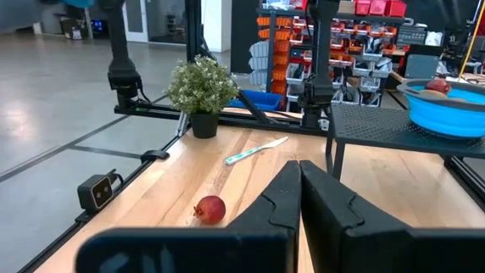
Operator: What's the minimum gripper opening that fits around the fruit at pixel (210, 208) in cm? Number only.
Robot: 4.6
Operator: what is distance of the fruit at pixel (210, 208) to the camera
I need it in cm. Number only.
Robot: 44.3
